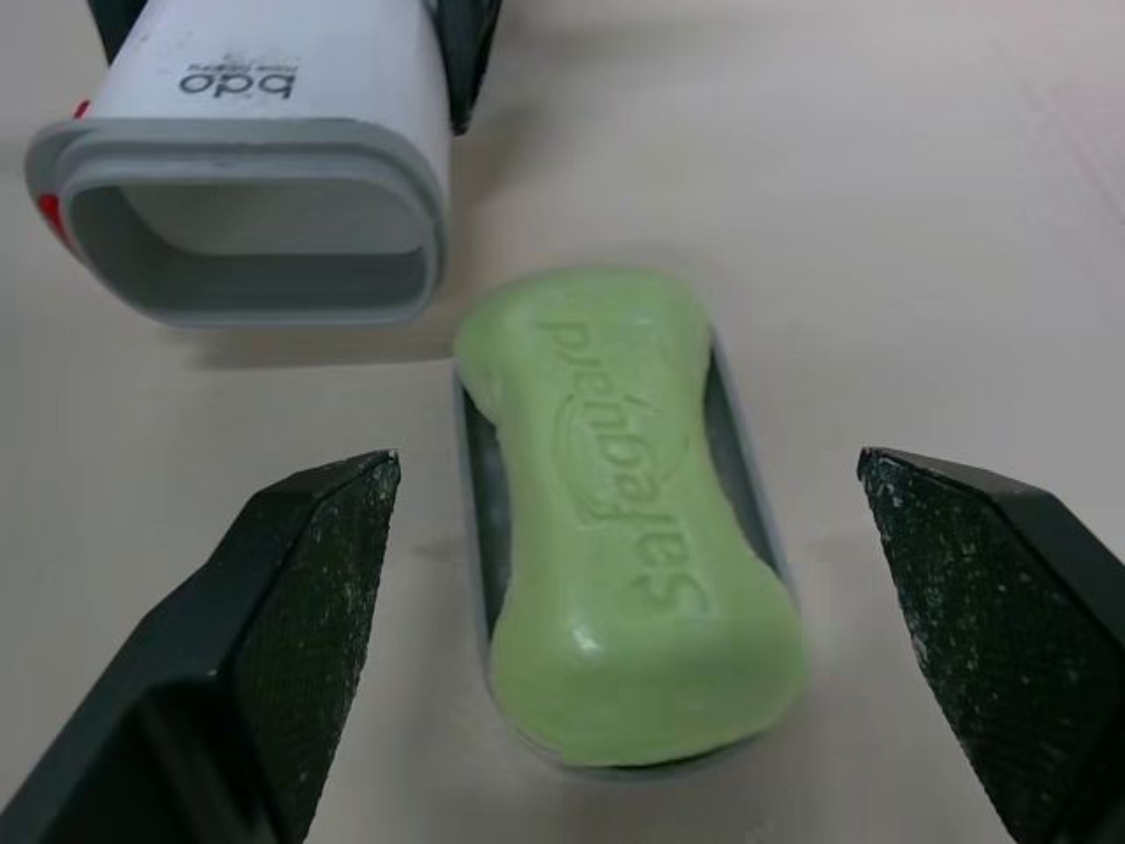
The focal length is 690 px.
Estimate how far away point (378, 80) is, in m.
0.12
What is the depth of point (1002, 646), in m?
0.07
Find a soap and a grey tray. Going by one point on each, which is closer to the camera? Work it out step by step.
Soap: at (626, 563), depth ≈ 10.0 cm
Grey tray: at (749, 486), depth ≈ 13.4 cm
Compare the depths: 10.0 < 13.4
Closer to the camera: soap
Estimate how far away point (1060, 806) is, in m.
0.06
